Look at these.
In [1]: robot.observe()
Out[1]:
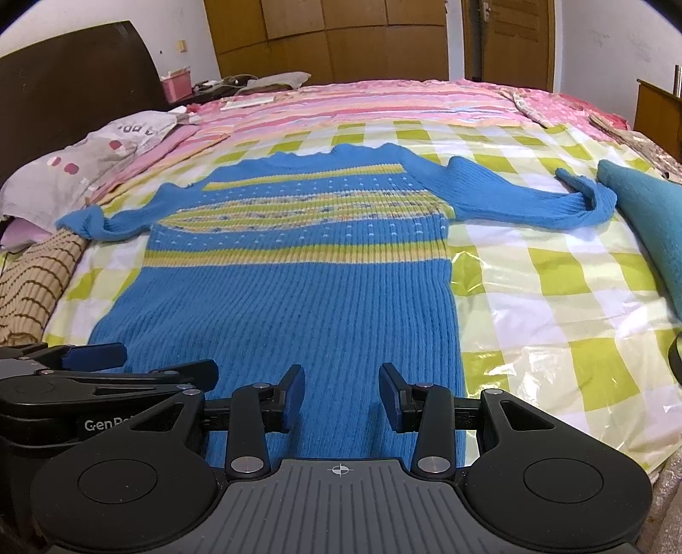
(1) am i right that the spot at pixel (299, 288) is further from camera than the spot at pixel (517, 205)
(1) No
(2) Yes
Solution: 1
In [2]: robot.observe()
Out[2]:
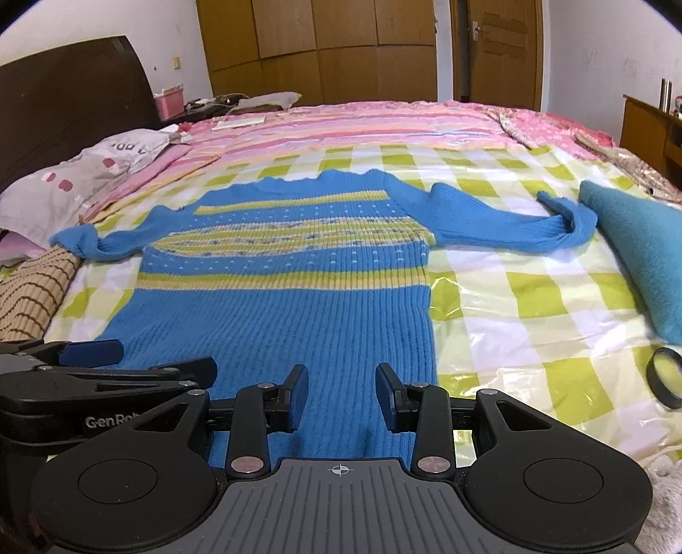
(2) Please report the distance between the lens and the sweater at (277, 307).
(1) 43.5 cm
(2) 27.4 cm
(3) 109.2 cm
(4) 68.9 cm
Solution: 2
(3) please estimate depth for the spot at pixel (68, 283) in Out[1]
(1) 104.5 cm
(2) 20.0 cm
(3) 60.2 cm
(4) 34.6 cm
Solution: 4
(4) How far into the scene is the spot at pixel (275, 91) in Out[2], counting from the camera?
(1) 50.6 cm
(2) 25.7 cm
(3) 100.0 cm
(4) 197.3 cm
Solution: 4
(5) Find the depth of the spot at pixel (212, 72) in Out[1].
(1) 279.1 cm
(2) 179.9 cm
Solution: 2
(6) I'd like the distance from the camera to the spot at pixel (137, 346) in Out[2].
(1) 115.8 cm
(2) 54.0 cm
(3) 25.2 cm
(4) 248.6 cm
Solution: 3
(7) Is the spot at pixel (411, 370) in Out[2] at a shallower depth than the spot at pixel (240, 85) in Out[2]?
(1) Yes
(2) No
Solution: 1
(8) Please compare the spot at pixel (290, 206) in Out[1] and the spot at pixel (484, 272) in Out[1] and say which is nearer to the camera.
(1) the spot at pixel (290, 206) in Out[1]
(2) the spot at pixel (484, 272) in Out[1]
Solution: 2
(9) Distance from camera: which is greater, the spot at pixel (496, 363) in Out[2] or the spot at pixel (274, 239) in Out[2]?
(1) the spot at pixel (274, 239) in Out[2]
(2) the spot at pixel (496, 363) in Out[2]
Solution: 1
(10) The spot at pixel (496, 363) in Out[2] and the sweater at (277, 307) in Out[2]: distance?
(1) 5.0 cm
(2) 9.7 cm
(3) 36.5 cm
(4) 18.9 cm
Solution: 4
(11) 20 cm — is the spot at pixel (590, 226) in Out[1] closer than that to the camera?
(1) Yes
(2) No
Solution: 2
